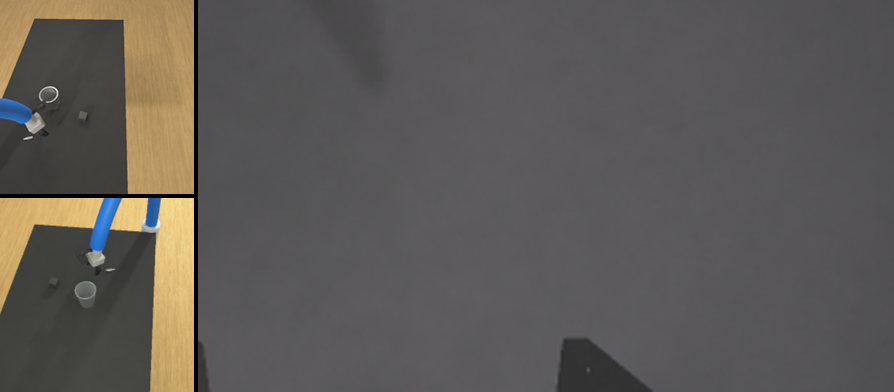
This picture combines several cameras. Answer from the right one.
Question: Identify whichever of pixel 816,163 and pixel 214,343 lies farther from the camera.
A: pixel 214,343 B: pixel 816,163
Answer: B

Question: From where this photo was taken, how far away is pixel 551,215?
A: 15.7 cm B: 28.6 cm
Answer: A

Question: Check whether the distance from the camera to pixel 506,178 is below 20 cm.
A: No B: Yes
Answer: B

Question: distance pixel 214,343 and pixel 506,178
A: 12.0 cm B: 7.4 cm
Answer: B

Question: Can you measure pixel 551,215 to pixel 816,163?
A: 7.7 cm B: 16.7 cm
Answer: A

